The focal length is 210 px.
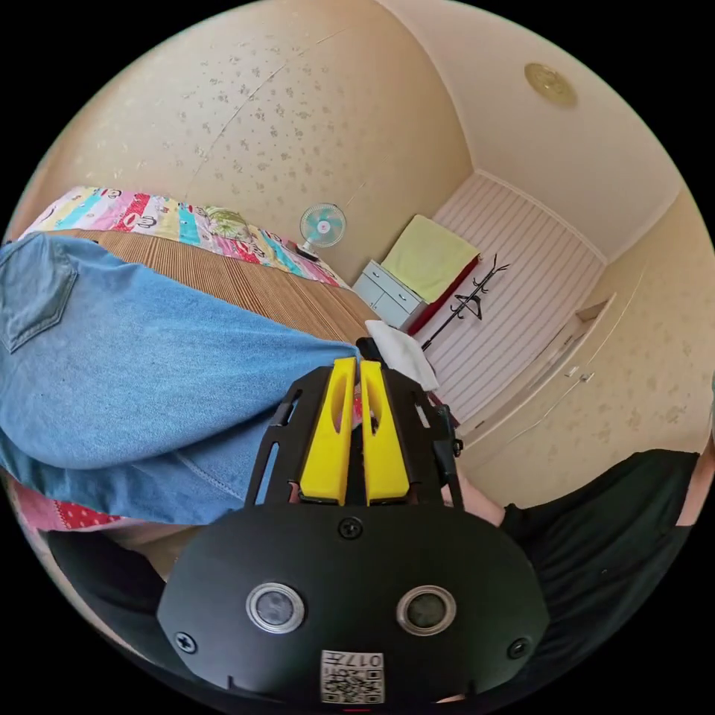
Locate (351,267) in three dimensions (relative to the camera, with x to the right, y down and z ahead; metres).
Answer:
(-0.184, -1.846, 3.704)

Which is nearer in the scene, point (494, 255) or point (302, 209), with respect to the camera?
point (302, 209)

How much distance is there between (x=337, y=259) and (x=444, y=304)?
217.9cm

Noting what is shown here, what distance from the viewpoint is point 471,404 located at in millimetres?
3787

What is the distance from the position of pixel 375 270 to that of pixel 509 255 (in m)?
2.647

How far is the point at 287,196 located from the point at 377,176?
1.459 meters

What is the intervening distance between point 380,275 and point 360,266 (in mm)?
437

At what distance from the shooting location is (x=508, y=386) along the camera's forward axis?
336.3 centimetres

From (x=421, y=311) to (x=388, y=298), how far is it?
674 millimetres

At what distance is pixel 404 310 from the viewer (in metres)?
3.619

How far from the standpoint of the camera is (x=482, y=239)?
3270 millimetres

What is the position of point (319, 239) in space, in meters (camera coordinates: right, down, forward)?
(-0.516, -1.550, 2.296)

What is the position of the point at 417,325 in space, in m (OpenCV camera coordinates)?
(1.089, -0.783, 3.972)

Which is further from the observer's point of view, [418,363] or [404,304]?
[404,304]

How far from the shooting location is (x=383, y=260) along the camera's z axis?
404.2 centimetres

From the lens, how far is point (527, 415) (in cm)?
192.5

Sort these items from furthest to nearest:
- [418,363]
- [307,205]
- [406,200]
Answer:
[406,200] > [307,205] > [418,363]

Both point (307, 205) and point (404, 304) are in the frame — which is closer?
point (307, 205)

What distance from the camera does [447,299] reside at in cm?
374.4

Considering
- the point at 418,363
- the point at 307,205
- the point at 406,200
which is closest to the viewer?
the point at 418,363

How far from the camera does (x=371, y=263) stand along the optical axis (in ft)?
12.559

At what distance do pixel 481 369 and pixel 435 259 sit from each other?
2230 millimetres

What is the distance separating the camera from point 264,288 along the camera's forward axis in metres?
1.154
